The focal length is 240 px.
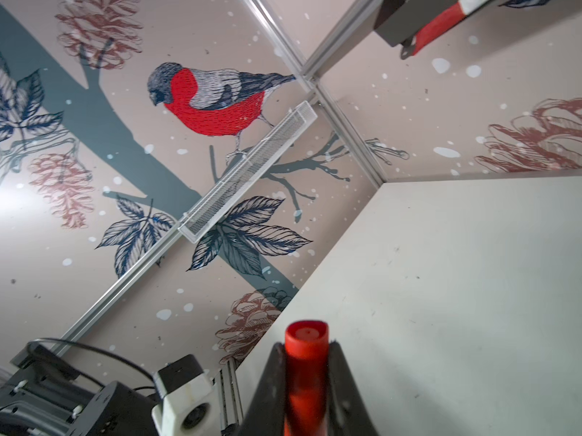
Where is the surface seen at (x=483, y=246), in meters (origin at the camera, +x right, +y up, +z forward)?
(0.336, -0.047, 0.407)

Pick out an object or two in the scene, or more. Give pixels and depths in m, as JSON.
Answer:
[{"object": "red cap", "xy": [306, 359], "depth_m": 0.080}]

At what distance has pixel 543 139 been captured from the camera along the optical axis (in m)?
0.41

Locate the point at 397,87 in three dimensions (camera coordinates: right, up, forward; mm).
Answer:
(257, 292, 566)

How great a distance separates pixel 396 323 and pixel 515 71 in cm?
44.9

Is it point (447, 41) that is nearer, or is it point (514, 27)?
point (514, 27)

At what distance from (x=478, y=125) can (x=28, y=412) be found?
83.4cm

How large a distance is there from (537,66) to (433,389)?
0.48 m

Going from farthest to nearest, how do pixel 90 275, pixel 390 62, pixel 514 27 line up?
pixel 90 275, pixel 390 62, pixel 514 27

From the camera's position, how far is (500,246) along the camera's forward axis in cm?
38.6

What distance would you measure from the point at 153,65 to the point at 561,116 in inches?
33.63

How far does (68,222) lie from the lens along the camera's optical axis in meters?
0.61

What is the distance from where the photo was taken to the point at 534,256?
340 millimetres

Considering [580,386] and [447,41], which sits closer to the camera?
[580,386]

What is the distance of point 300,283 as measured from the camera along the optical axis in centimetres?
81.4

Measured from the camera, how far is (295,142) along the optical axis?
2.517ft

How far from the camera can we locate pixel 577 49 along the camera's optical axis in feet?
1.02

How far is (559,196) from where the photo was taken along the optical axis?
0.37 m
